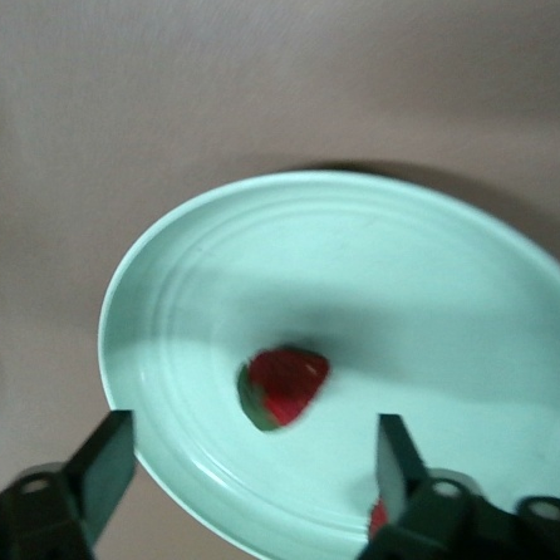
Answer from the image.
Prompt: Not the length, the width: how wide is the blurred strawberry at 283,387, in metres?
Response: I'd estimate 0.04 metres.

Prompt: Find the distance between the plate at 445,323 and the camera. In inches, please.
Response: Close to 7 inches.

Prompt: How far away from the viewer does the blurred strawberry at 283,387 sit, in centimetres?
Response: Roughly 19 centimetres.

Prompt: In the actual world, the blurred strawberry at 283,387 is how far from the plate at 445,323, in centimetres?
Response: Somewhere around 7 centimetres.

